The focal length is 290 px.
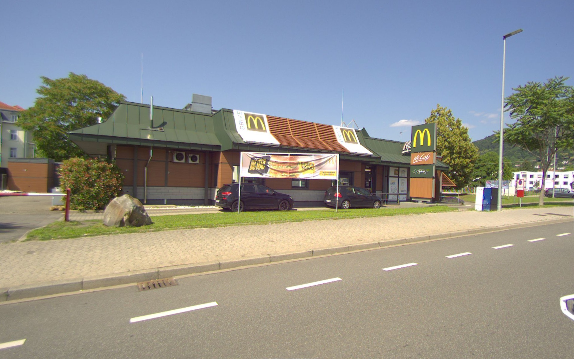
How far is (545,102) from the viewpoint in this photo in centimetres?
1965

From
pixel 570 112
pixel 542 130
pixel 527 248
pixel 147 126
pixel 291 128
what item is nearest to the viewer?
pixel 527 248

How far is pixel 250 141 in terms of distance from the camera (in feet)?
50.2

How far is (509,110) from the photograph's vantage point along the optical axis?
2094 cm

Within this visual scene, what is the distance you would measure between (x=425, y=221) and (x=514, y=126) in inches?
640

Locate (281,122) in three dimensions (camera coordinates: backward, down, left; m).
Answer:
(-18.09, -3.49, 0.50)

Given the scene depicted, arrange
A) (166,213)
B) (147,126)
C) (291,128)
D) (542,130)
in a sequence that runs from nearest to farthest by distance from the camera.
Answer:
(166,213)
(147,126)
(291,128)
(542,130)

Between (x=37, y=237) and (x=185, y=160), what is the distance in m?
10.8

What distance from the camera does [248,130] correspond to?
1631cm

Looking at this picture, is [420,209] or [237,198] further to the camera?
[420,209]

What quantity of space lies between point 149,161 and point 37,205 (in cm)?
565

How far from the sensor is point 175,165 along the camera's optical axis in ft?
55.4

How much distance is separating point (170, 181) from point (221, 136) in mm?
3955

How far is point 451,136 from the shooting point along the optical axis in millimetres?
39587

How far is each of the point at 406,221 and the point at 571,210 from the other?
40.0ft

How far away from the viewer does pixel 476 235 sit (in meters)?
8.47

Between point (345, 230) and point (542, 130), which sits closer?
point (345, 230)

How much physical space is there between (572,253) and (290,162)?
28.5 ft

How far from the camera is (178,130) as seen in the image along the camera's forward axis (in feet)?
52.6

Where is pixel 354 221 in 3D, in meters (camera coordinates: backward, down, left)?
(-9.55, 1.25, -2.13)

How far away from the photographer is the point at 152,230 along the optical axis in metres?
7.23

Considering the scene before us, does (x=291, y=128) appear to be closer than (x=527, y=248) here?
No

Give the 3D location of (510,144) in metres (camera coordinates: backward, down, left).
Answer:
(-22.89, -2.80, -17.21)
